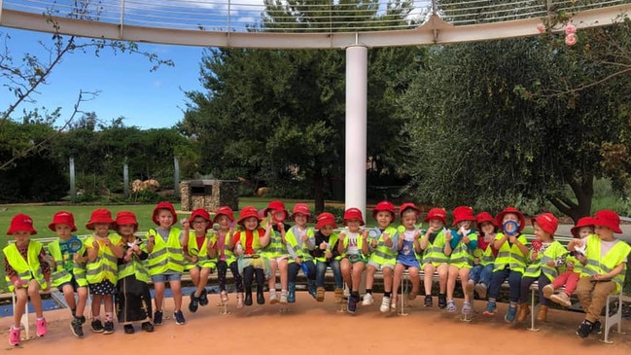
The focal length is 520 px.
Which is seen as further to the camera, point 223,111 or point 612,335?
point 223,111

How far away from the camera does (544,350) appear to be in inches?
162

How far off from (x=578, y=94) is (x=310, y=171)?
10551mm

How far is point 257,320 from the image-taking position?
4.98 m

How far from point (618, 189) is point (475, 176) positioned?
2.70 meters

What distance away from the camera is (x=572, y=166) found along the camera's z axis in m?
8.09

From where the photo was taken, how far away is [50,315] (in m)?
5.22

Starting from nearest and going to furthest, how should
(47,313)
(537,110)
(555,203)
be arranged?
(47,313) → (537,110) → (555,203)

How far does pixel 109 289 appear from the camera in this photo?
15.2 feet

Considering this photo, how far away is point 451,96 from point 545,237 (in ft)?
13.0

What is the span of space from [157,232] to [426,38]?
377 centimetres

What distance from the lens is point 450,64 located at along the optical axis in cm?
823

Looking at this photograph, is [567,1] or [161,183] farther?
[161,183]

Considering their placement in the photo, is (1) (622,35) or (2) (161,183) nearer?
(1) (622,35)

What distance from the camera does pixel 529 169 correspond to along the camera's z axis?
8.03m

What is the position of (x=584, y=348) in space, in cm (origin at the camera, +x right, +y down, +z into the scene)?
(215, 136, 417)

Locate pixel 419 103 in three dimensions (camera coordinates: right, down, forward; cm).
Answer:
(182, -129, 915)

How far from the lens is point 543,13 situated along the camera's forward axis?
6.05 m

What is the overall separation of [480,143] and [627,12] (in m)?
3.21

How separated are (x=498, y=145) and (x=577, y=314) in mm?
3420

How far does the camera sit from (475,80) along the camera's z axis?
310 inches

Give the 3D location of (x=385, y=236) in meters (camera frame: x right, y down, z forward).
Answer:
(0.69, 0.58, 5.13)

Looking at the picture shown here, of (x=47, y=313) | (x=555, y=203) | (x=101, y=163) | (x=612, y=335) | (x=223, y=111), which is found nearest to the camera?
(x=612, y=335)
